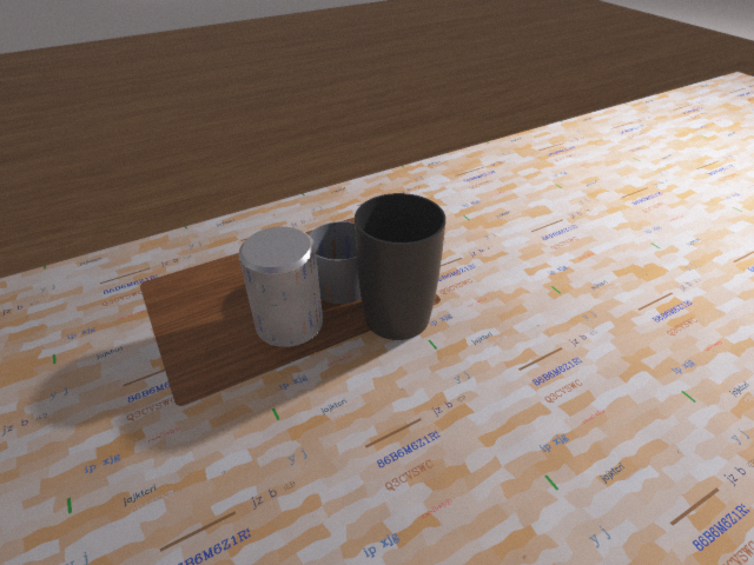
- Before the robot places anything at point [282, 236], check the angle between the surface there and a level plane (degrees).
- roughly 0°
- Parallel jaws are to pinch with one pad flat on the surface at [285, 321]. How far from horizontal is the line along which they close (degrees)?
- roughly 0°
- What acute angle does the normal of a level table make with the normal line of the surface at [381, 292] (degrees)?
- roughly 87°
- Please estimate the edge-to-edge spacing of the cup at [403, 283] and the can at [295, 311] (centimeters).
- roughly 4.0cm
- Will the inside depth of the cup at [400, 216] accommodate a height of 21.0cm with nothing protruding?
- no
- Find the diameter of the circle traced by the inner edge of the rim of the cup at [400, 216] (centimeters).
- roughly 8.3cm
